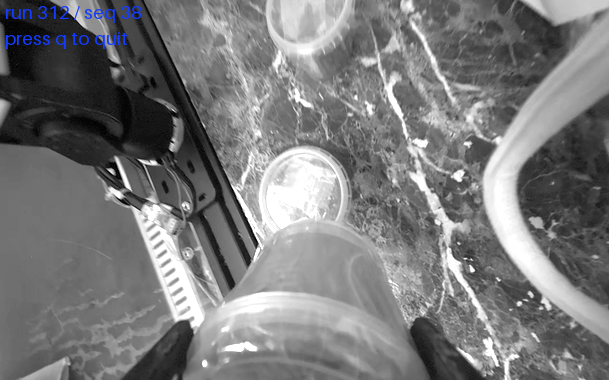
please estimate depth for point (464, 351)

211 mm

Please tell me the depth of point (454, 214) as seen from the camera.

217 mm

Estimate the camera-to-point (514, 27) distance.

209 mm

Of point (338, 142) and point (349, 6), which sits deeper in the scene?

point (338, 142)

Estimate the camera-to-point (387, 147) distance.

234 mm

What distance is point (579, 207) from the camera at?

194 mm

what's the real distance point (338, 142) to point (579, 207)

187 mm

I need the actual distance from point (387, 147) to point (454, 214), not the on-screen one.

76 mm

